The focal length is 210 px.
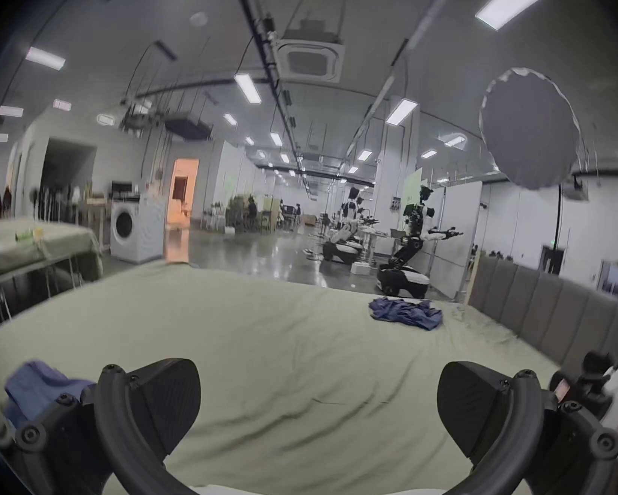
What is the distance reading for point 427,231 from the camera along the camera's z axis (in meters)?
2.46

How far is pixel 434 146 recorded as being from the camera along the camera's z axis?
6.11 metres

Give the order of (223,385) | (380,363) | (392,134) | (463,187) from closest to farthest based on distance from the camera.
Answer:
(223,385) < (380,363) < (463,187) < (392,134)

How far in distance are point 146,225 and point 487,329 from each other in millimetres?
3347

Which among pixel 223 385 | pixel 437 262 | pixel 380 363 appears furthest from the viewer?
pixel 437 262

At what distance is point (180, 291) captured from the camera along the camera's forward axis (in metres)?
0.74

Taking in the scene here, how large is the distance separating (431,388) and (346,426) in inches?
10.38

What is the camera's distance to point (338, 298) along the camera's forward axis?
3.233 ft

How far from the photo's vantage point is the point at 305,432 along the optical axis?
0.891 feet

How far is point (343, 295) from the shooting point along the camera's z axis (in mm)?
1049

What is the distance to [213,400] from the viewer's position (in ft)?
0.99

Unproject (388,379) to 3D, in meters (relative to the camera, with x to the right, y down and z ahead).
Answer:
(0.195, 0.327, 0.438)

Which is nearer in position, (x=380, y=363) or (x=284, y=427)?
(x=284, y=427)

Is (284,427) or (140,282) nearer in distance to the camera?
(284,427)

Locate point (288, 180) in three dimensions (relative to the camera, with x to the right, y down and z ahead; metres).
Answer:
(-0.738, -2.418, 7.472)

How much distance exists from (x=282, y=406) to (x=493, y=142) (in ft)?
6.32

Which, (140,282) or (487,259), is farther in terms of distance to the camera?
(487,259)

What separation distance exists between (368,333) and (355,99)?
703.3cm

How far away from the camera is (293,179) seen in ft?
24.46

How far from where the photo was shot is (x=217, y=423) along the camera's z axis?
9.89 inches

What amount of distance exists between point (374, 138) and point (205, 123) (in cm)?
571.2

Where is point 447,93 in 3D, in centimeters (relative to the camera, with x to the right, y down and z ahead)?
(356.0, -417.0, 389.5)

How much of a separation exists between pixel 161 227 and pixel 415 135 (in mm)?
7040
